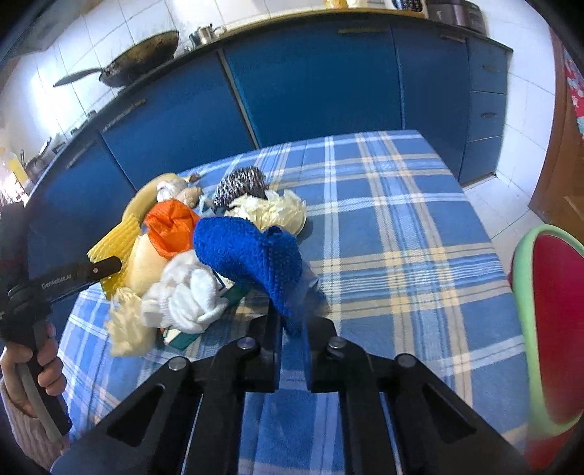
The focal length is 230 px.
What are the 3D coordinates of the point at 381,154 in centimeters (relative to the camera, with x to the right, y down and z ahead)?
(11.8, -11.3, 25.6)

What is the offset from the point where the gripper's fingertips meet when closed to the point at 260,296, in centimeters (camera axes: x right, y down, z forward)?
(-2.4, 0.6, 3.9)

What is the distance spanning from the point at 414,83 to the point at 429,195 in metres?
0.59

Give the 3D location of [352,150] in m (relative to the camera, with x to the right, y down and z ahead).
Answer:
(0.084, -0.124, 0.278)

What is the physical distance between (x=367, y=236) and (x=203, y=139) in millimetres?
504

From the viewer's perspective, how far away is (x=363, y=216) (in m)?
0.19

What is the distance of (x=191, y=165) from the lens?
54.3cm

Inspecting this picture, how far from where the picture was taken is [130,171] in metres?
0.49

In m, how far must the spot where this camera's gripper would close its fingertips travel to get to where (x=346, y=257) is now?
0.06

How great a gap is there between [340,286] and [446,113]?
83.9 centimetres

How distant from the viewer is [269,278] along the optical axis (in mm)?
89

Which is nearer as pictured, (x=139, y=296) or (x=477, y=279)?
(x=477, y=279)

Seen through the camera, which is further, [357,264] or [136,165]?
[136,165]

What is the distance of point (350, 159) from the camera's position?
0.26 meters

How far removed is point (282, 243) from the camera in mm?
90

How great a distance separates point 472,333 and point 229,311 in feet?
0.59

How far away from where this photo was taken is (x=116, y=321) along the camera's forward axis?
0.13m

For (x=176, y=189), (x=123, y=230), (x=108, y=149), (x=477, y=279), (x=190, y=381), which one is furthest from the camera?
(x=108, y=149)

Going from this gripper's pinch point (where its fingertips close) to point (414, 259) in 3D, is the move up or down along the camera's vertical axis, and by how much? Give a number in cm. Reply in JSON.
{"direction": "up", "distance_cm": 2.3}

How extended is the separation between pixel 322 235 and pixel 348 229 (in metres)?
0.02

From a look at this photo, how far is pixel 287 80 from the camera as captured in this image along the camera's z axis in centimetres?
44.4

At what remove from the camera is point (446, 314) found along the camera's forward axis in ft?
0.38

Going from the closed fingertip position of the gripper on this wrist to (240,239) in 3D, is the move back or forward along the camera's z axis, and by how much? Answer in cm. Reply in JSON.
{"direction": "back", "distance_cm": 4.0}

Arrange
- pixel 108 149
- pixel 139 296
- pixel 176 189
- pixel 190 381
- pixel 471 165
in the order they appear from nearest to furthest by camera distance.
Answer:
1. pixel 190 381
2. pixel 139 296
3. pixel 176 189
4. pixel 108 149
5. pixel 471 165

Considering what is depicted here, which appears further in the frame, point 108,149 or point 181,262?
point 108,149

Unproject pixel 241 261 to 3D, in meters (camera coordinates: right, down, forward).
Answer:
(-0.020, 0.008, 0.091)
